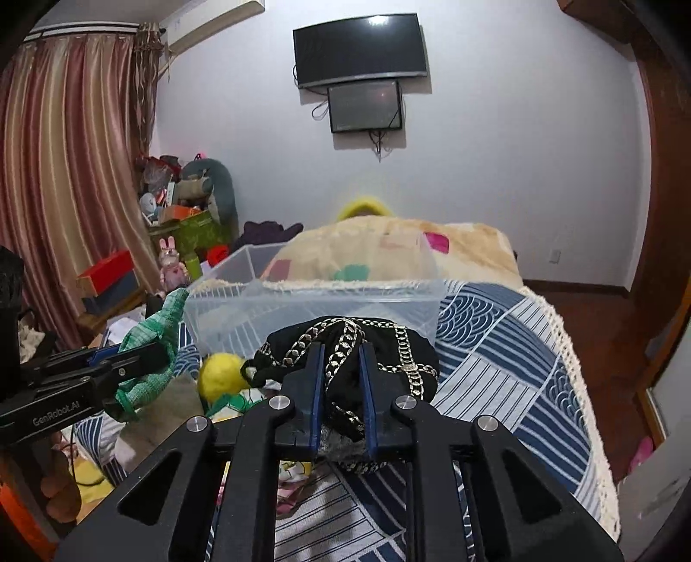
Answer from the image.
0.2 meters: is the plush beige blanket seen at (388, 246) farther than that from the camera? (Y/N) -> Y
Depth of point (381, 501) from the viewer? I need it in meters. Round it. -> Close to 0.12 meters.
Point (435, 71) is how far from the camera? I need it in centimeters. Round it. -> The camera is 103 centimeters from point (435, 71).
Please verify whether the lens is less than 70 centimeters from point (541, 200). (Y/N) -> N
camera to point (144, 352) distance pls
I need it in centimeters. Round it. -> I'd estimate 14 centimeters.
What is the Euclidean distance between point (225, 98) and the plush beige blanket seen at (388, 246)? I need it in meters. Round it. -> Roughly 1.80 meters.
